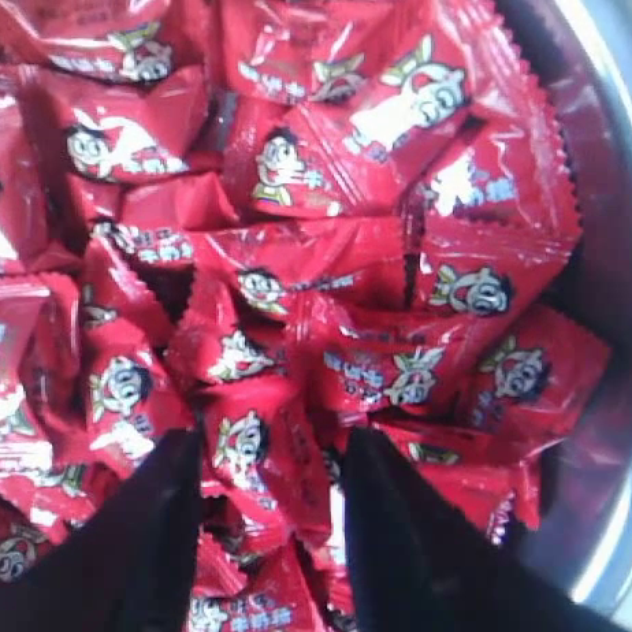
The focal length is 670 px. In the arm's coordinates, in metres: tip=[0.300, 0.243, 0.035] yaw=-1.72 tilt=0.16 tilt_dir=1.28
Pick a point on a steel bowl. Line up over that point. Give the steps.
Steel bowl: pixel (629, 285)
Where the gripper would land: (290, 412)
Offset right in the image ≈ 0.061 m
Offset up in the image ≈ 0.033 m
Image right, in the arm's axes = (cos(yaw), sin(yaw)) = (cos(-1.72), sin(-1.72)) = (-0.149, -0.989)
Image up, in the arm's axes = (-sin(yaw), cos(yaw)) = (0.989, -0.149)
Move = offset right × image right + offset up × image up = 0.061 × (-0.149, -0.989) + 0.033 × (0.989, -0.149) = (0.024, -0.065) m
Goal = tip + move = (0.300, 0.243) + (0.024, -0.065) = (0.324, 0.178) m
Distance to move = √(0.024² + (-0.065)²) = 0.069 m
Lined up before the move (within 0.02 m)? 0.069 ≥ 0.02, so no
